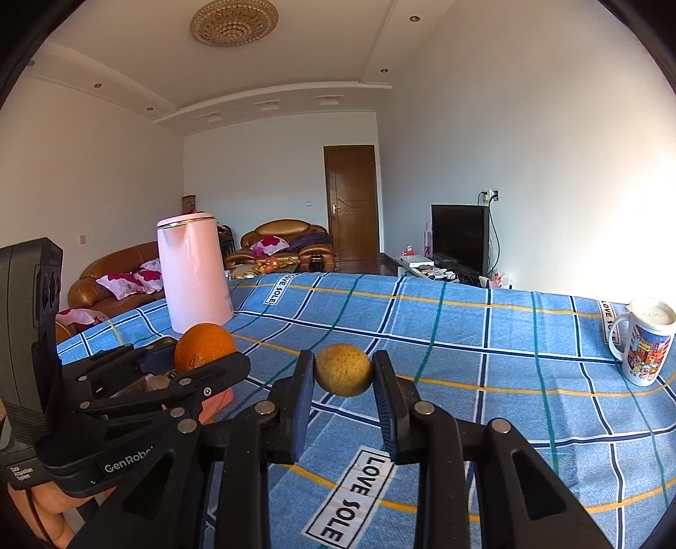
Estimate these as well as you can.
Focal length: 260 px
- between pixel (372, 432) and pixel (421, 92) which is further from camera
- Pixel (421, 92).
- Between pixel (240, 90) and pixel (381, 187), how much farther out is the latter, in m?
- 1.56 m.
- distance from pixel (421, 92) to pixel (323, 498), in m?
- 3.02 m.
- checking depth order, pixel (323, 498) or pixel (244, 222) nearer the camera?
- Pixel (323, 498).
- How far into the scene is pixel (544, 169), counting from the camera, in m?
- 0.91 m.
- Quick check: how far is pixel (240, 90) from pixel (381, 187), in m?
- 2.84 m.
